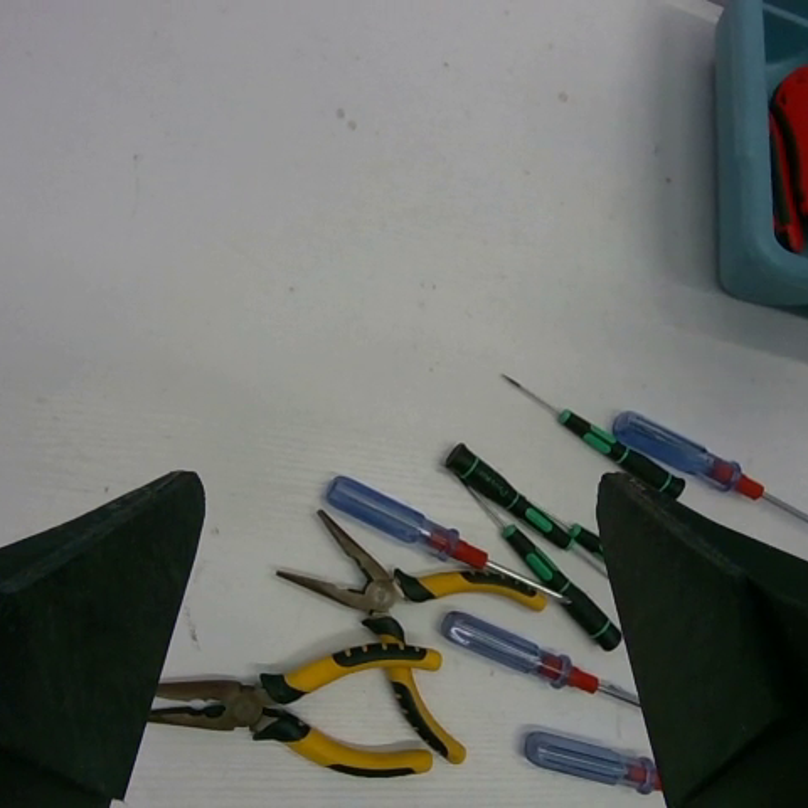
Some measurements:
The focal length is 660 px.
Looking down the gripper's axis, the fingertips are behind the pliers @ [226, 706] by 13 millimeters.
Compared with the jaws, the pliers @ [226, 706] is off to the left.
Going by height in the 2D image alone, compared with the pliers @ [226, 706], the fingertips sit higher.
